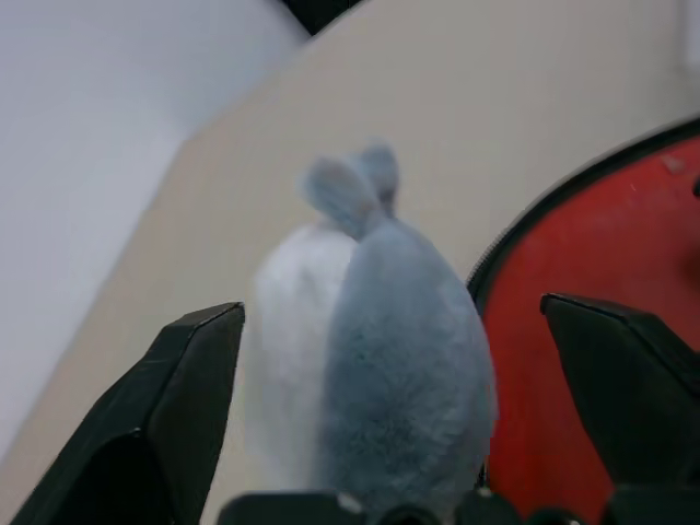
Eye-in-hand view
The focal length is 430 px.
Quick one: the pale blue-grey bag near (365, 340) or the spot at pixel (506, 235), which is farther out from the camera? It's the spot at pixel (506, 235).
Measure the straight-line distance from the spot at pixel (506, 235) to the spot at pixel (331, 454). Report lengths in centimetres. roughly 11.0 centimeters
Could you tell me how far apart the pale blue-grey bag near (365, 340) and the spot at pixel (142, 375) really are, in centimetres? My estimate is 4.2 centimeters.
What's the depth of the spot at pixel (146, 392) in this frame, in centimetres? Around 6.3 centimeters.
